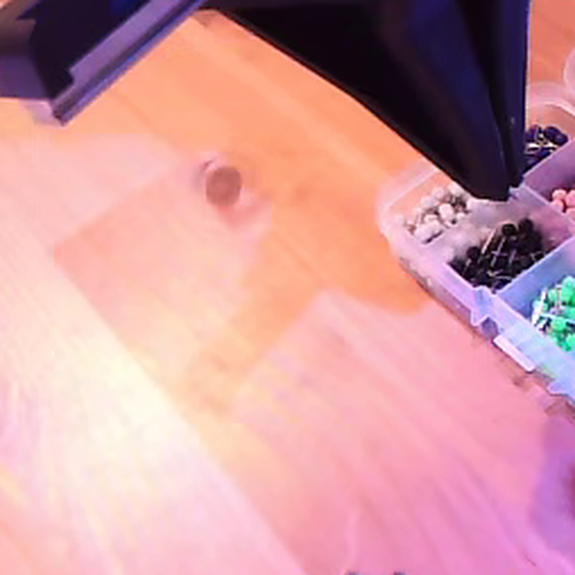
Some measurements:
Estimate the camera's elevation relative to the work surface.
Approx. 211 mm.
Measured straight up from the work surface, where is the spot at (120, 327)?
Approx. 0 mm.
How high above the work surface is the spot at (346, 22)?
Approx. 82 mm.
